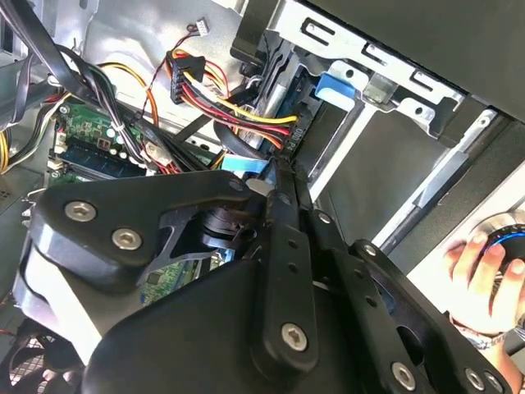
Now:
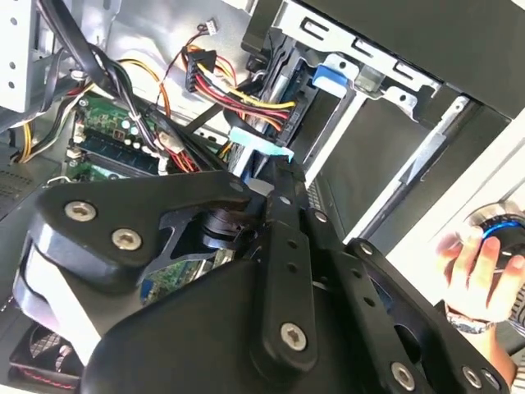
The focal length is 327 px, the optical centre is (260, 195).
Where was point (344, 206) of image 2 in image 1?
[347, 222]
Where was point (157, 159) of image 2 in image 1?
[144, 170]
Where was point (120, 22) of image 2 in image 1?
[100, 22]
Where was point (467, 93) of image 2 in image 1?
[496, 106]
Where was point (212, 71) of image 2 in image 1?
[200, 80]
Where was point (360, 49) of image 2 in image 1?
[371, 56]
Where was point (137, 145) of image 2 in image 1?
[123, 155]
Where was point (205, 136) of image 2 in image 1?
[197, 144]
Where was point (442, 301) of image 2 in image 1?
[447, 312]
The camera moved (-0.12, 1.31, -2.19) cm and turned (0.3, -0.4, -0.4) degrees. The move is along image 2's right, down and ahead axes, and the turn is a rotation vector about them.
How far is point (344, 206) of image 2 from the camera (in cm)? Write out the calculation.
In image 1: (347, 222)
Lens distortion: small
Without the rotation = (347, 222) rotated by (-0.3, 0.4, 0.4) degrees = (349, 224)
Parallax in y = 224 - 206 = 18 px
Pixels from centre = 224 - 195 = 29 px
Depth = (focal length * move down - pixels from centre * move ahead) / parallax = (327 * 1.31 - 29 * (-2.19)) / 18 = (428.37 - (-63.51)) / 18 = 491.88 / 18 = 27.3 cm
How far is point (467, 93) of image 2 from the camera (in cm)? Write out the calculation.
In image 1: (496, 106)
Lens distortion: small
Without the rotation = (496, 106) rotated by (-0.3, 0.4, 0.4) degrees = (500, 109)
Parallax in x = 500 - 467 = 33 px
Pixels from centre = 500 - 260 = 240 px
Depth = (focal length * move right - pixels from centre * move ahead) / parallax = (327 * (-0.12) - 240 * (-2.19)) / 33 = (-39.24 - (-525.6)) / 33 = 486.36 / 33 = 14.7 cm
